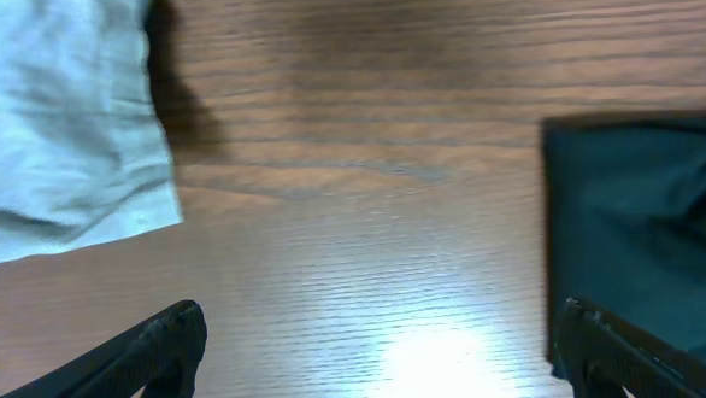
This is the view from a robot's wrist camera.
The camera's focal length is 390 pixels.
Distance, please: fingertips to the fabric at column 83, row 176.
16.3 cm
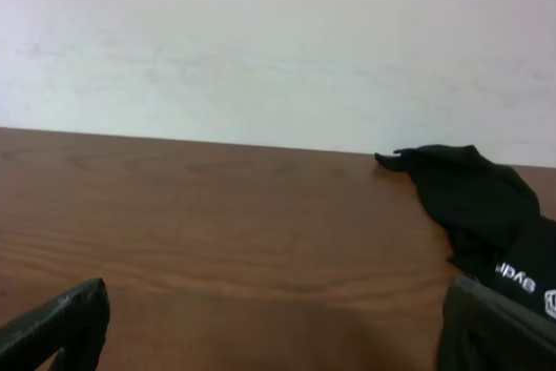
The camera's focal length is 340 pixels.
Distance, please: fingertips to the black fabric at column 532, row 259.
31.4 cm
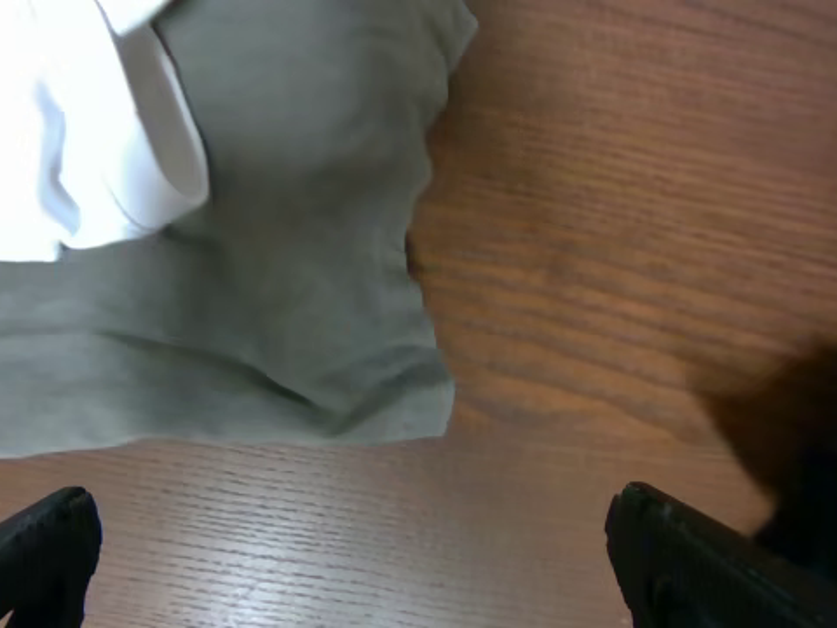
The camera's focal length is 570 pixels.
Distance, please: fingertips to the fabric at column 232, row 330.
9.2 cm
